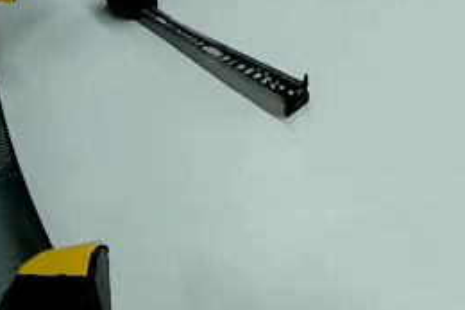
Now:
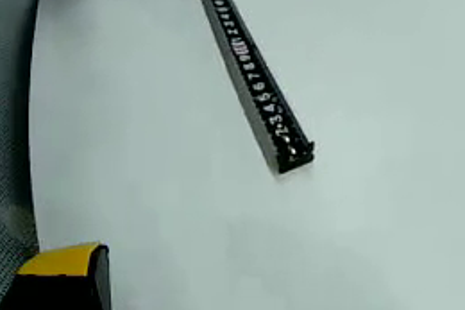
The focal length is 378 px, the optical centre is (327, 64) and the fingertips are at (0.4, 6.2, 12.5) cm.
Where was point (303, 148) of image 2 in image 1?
[298, 88]
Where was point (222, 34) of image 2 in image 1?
[191, 48]
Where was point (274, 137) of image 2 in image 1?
[272, 89]
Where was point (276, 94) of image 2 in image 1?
[257, 65]
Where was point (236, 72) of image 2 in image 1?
[216, 67]
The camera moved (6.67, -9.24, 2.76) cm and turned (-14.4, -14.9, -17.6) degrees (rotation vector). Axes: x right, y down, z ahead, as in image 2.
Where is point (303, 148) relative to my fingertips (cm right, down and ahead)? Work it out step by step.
Match in image 1: (298, 88)
Lens distortion: small
With the camera's turn undone = (298, 88) rotated by (14.4, 14.9, 17.6) degrees = (405, -2)
Parallax in y = -2 - 148 = -150 px
Pixels from centre = -2 - 64 = -66 px
Depth = (focal length * move down - pixels from centre * move ahead) / parallax = (378 * (-9.24) - (-66) * 2.76) / (-150) = (-3492.72 - (-182.16)) / (-150) = -3310.56 / (-150) = 22.1 cm
Right of the camera = (x - centre x) * depth / focal length = (303 - 327) * 22.1 / 378 = -1.4 cm
Down from the camera = (y - centre y) * depth / focal length = (148 - 64) * 22.1 / 378 = 4.9 cm
From the fingertips = (right, down, depth) - fingertips = (-1.4, 4.9, 22.1) - (0.4, 6.2, 12.5) = (-1.8, -1.3, 9.6) cm
Would the fingertips close on that exact spot? no
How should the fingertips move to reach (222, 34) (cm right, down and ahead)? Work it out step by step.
Match in image 1: (191, 48)
Lens distortion: small
With the camera's turn undone = (191, 48) rotated by (14.4, 14.9, 17.6) degrees = (315, -72)
Parallax in y = -72 - 34 = -106 px
Pixels from centre = -72 - 64 = -136 px
Depth = (focal length * move down - pixels from centre * move ahead) / parallax = (378 * (-9.24) - (-136) * 2.76) / (-106) = (-3492.72 - (-375.36)) / (-106) = -3117.36 / (-106) = 29.4 cm
Right of the camera ~ -8.4 cm
Down from the camera ~ -2.4 cm
From the fingertips = (right, down, depth) - fingertips = (-8.4, -2.4, 29.4) - (0.4, 6.2, 12.5) = (-8.8, -8.6, 16.9) cm
Would the fingertips close on that exact spot? no
